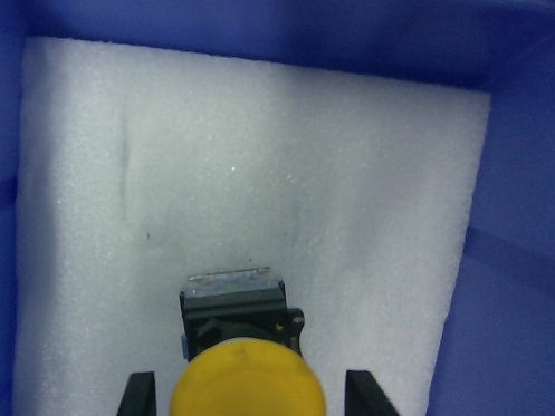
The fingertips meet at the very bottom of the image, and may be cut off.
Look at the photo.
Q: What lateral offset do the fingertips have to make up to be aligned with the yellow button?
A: Something like 3 millimeters to the left.
